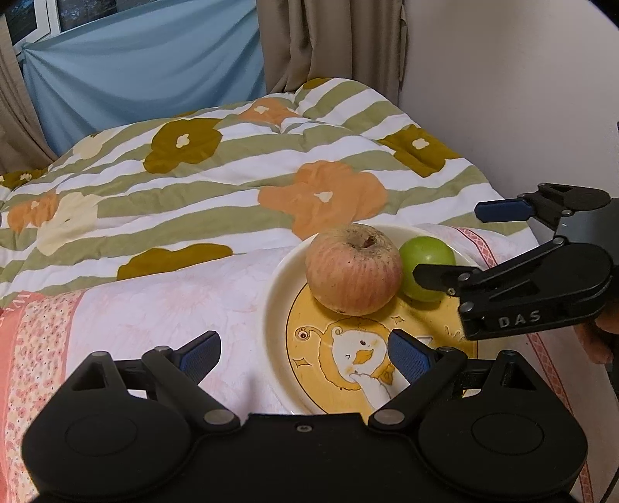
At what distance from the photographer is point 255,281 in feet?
0.859

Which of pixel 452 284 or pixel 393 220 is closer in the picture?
pixel 452 284

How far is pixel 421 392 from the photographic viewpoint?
7.1 cm

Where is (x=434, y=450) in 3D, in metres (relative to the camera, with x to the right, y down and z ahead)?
(0.027, 0.038, 0.047)

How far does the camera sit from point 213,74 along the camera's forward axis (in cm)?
104.6

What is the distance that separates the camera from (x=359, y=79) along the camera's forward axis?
108.9 cm

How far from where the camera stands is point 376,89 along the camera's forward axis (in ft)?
3.780

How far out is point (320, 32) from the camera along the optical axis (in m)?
0.792

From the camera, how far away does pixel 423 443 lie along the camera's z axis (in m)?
0.050

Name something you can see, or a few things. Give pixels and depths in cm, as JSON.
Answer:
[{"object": "large red apple", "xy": [354, 269], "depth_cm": 18.7}, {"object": "smaller green apple", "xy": [423, 250], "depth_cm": 21.5}, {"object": "cream plate", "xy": [275, 310], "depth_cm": 21.7}, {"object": "wall", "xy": [502, 96], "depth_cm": 63.0}]

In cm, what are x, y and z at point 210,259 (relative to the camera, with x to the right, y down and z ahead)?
(-17.1, -1.8, 50.9)

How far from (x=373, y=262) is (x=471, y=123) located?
989mm

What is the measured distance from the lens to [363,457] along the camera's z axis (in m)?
0.049

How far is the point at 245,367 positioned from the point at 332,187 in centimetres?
50.0

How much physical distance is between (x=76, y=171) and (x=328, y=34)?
41.60 inches

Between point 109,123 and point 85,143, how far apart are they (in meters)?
0.271

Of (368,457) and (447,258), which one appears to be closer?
(368,457)
